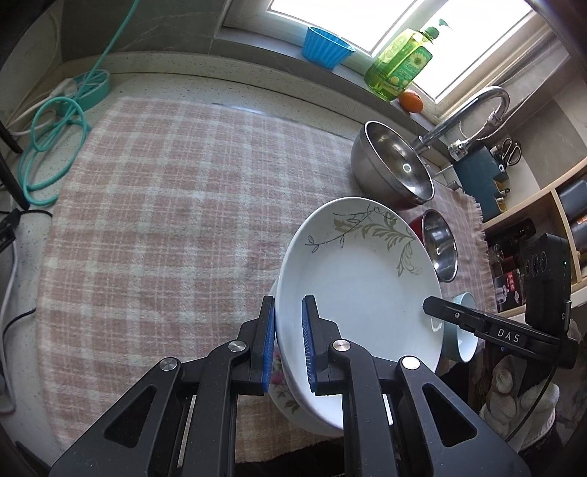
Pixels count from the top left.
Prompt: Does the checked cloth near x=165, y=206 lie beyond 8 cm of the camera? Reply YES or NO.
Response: YES

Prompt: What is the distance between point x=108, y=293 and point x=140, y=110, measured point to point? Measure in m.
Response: approximately 0.232 m

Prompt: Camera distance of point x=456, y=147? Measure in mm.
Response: approximately 434 mm

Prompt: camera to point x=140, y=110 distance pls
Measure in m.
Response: approximately 0.211 m

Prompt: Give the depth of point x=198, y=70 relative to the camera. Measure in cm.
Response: approximately 31.1 cm

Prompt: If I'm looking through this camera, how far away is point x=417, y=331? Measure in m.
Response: approximately 0.177 m

